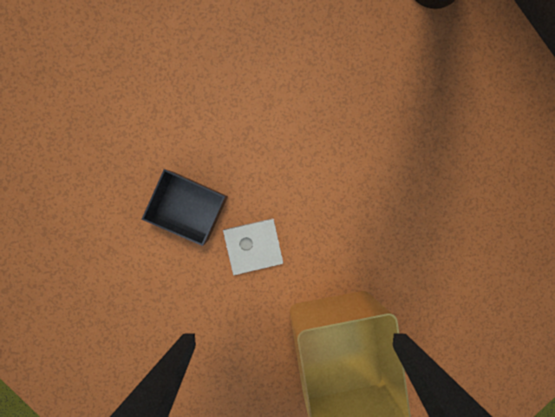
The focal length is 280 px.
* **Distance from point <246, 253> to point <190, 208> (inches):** 3.9in
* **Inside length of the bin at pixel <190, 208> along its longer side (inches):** 3.0in
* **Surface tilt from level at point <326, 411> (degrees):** 90 degrees
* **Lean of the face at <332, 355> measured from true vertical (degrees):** 90 degrees
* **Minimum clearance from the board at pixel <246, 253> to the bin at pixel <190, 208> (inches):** 0.5in
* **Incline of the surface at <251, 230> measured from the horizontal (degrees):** 0 degrees
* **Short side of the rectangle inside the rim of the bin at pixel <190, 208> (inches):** 2.5in
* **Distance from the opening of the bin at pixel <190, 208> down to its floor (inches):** 1.4in
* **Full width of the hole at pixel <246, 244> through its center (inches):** 0.7in
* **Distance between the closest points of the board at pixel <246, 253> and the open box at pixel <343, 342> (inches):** 2.6in
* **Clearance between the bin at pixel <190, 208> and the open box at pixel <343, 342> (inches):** 6.0in
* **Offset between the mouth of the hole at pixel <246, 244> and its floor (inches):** 0.4in
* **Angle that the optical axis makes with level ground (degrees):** 85 degrees
